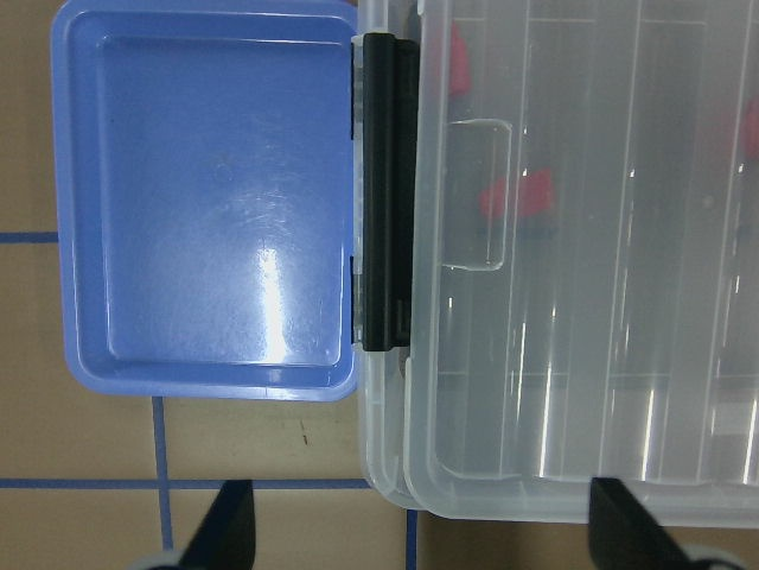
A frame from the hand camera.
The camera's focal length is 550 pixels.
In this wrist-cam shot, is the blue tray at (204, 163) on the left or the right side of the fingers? left
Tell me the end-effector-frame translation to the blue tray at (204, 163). 0.168 m left; 0.131 m up; 0.336 m forward
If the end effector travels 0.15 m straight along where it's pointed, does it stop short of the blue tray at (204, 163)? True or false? true
